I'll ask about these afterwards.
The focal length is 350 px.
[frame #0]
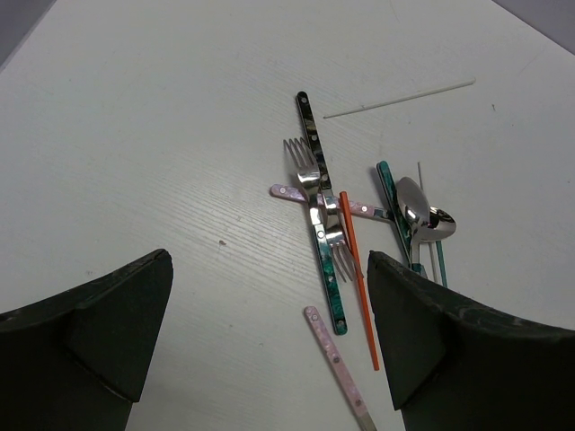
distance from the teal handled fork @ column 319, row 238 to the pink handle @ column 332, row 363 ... 0.12 meters
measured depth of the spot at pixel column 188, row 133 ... 0.35 meters
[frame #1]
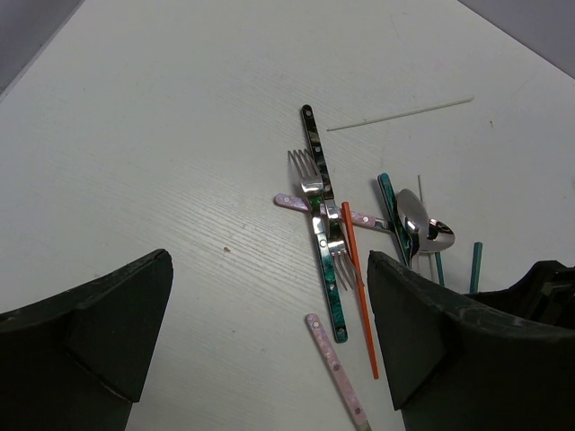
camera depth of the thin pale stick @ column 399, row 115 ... 0.44 meters
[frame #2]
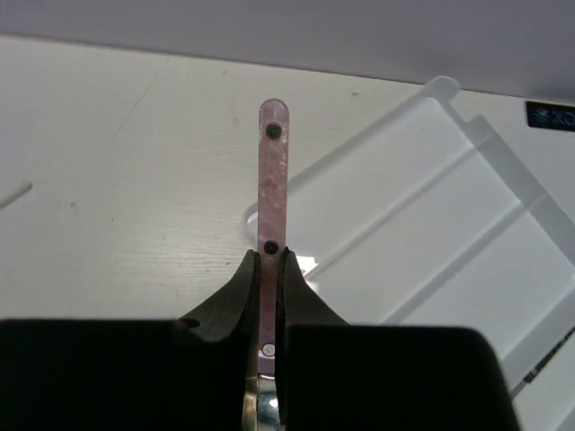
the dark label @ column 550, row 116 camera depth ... 0.41 meters
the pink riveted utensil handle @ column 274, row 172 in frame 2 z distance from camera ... 0.14 meters
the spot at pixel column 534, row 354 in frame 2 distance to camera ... 0.35 meters
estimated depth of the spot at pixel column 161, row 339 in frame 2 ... 0.04 meters
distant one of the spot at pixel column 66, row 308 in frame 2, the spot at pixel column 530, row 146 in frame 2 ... the spot at pixel column 530, row 146 in frame 2
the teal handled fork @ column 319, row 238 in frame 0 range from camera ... 0.36 meters
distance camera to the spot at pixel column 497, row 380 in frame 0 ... 0.06 meters
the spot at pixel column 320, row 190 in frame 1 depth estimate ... 0.37 meters
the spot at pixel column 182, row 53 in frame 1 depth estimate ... 0.38 meters
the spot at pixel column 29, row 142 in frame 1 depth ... 0.32 meters
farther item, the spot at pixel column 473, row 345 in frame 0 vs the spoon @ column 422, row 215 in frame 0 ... the spoon @ column 422, row 215 in frame 0
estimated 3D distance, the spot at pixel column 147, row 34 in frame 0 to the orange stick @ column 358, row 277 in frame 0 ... 0.33 meters
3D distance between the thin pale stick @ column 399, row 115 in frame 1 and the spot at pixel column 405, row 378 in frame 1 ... 0.40 meters
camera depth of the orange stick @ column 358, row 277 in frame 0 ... 0.37 meters
